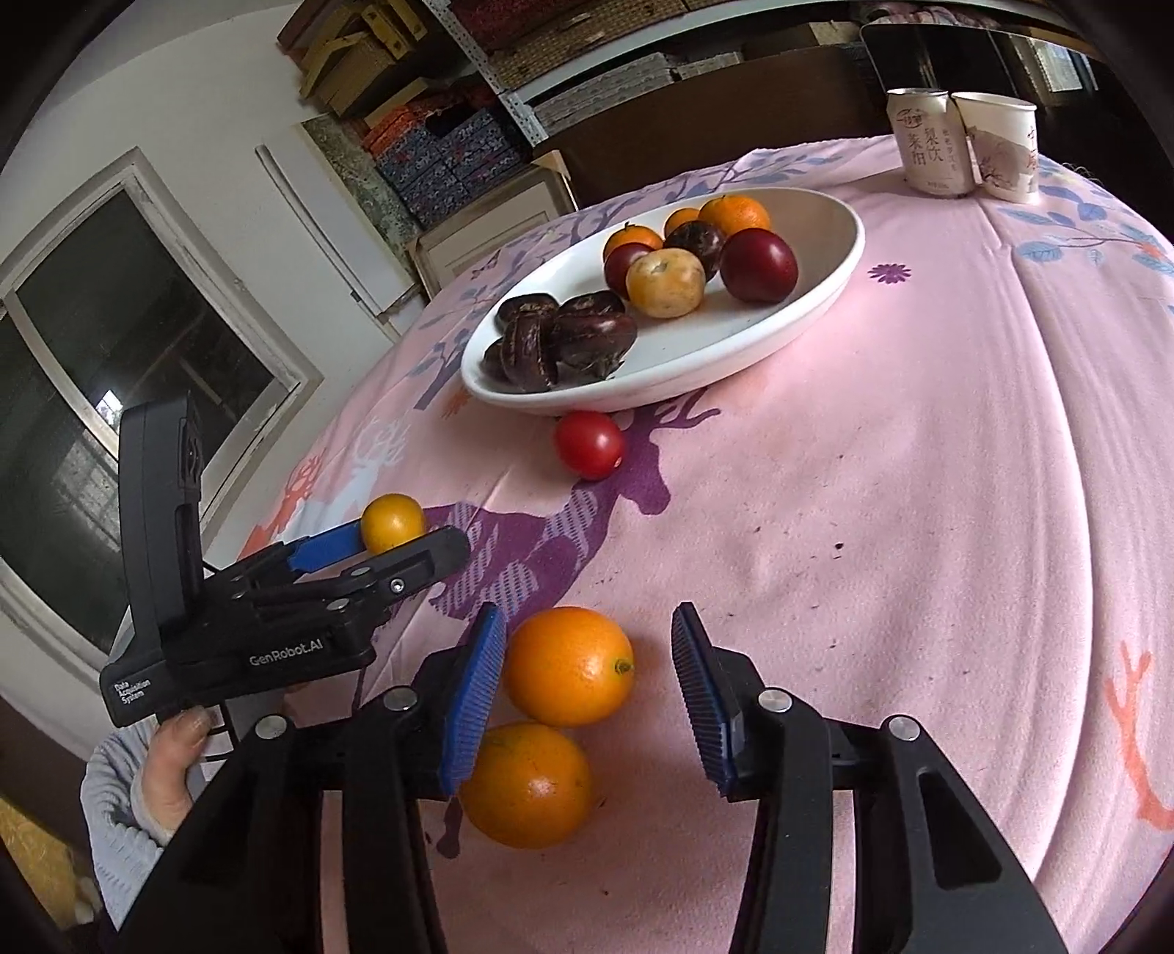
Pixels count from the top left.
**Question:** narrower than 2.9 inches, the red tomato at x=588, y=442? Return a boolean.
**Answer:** true

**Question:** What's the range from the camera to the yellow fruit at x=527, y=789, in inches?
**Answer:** 4 inches

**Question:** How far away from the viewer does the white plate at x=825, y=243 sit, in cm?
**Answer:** 20 centimetres

